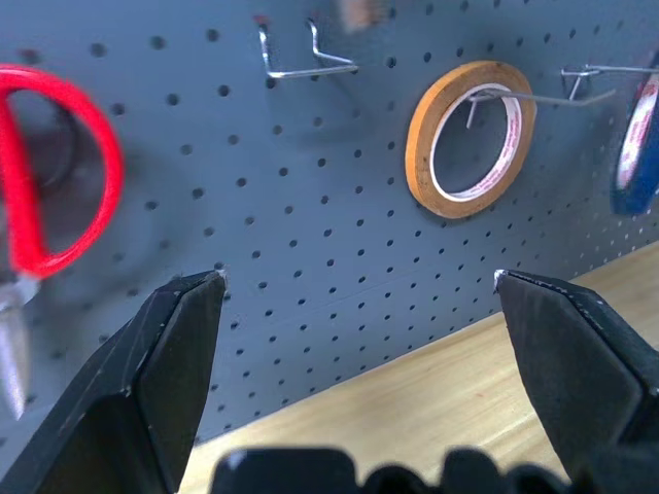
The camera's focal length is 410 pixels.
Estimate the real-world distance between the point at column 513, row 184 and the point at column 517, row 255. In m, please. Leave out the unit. 0.082
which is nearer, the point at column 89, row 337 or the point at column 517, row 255 point at column 89, row 337
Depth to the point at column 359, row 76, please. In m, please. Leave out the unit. 0.219
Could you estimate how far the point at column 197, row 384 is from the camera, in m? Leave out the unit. 0.084
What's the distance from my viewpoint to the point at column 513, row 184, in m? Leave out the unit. 0.311
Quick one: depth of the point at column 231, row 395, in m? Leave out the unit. 0.301
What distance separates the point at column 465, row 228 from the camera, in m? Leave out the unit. 0.315
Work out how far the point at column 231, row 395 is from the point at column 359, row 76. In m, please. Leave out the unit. 0.237
